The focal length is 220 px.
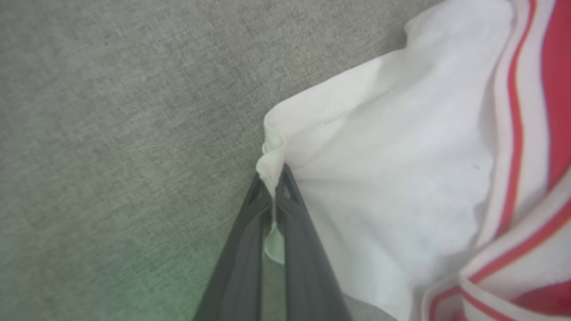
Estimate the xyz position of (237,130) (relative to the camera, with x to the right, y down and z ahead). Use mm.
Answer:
(-20, -10, 92)

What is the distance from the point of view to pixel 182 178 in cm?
8.8

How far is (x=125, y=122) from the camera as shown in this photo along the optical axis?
0.085 m

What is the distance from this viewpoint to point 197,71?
0.294ft

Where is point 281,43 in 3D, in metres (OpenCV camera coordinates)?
(-0.001, -0.048, 0.095)

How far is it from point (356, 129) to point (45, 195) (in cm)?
13.0

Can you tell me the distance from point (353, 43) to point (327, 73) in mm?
20

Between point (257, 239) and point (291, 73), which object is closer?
point (257, 239)

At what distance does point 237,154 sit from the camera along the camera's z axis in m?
0.092

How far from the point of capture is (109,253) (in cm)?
8.3

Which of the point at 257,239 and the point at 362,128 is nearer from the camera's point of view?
the point at 257,239

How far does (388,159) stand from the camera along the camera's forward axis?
98mm

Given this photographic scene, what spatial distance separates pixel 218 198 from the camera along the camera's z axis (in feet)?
0.297

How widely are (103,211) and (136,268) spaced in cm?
2.6

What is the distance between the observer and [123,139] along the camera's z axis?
0.085m

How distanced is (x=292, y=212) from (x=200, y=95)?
60mm

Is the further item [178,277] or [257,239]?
[178,277]

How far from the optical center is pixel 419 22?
0.101m

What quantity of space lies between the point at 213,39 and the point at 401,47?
8.8 centimetres

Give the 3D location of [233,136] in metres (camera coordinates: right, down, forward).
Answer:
(-0.021, -0.007, 0.092)

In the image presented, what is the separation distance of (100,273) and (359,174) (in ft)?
0.375
